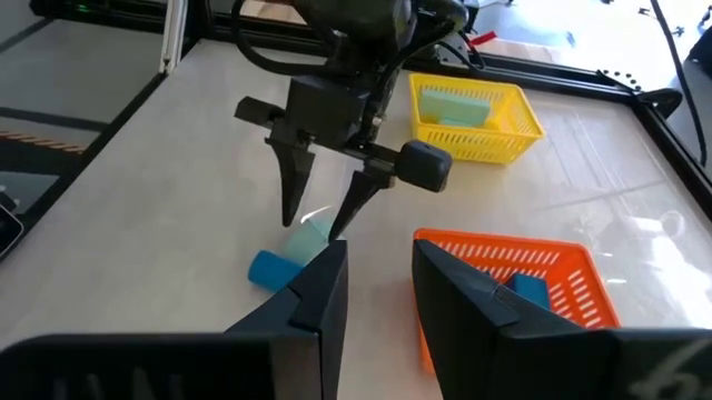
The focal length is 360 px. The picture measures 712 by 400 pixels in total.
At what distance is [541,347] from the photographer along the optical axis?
49mm

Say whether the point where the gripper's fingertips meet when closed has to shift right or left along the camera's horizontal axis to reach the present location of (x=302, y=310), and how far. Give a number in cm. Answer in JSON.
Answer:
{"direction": "left", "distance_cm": 2.0}

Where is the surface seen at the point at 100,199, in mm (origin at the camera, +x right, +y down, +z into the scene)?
(-253, 2, 358)

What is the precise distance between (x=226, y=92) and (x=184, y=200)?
19.7 cm

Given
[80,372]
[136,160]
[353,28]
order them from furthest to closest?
[136,160]
[353,28]
[80,372]

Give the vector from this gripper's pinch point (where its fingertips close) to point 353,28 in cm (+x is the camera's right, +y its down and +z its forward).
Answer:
(-1.1, -12.7, 12.2)

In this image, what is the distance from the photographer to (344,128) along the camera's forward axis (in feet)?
0.854

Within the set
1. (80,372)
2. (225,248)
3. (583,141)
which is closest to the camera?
(80,372)

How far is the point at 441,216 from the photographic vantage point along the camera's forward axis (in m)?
0.390

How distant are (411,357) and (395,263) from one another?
86 millimetres

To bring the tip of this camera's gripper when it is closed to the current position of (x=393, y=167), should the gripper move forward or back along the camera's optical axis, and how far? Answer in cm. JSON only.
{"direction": "forward", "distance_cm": 17.7}

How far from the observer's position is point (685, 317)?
0.340 meters

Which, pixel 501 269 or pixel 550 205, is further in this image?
pixel 550 205

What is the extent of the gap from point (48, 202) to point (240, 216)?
0.601 ft

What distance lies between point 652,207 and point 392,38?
404mm

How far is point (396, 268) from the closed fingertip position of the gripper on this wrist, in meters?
0.240

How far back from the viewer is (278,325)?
0.199ft

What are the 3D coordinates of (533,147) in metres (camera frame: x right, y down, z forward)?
(0.243, -0.068, 0.489)

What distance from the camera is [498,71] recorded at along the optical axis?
592mm

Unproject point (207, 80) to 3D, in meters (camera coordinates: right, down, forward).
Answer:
(-0.209, -0.167, 0.514)

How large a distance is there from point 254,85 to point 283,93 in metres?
0.046

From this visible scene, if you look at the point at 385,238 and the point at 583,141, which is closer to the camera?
the point at 385,238

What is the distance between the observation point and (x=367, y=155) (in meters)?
0.293

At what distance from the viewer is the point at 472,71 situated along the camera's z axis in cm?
57.6

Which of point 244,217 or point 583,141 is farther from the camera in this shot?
point 583,141

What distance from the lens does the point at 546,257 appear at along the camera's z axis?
318mm

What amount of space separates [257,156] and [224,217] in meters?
0.094
